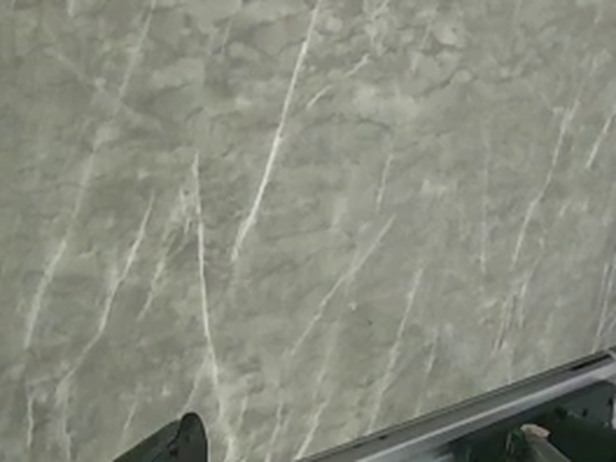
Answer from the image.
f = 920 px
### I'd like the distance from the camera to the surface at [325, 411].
I'd estimate 452 mm.

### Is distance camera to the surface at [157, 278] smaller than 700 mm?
yes

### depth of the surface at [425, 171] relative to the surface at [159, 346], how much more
Approximately 109 mm.

